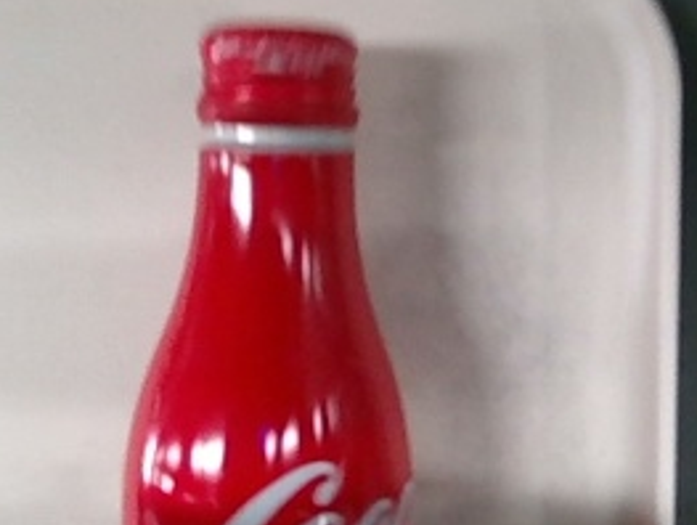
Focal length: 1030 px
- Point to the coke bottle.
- (271, 499)
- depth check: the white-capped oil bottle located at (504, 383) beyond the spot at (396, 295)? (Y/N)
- white-capped oil bottle not visible
